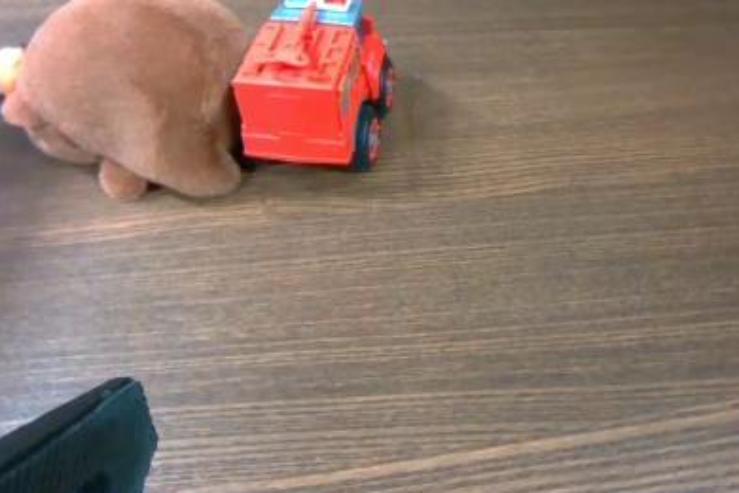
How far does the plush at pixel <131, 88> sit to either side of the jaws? It's 13.6 cm left.
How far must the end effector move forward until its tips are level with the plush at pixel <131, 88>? Still 18.3 cm.
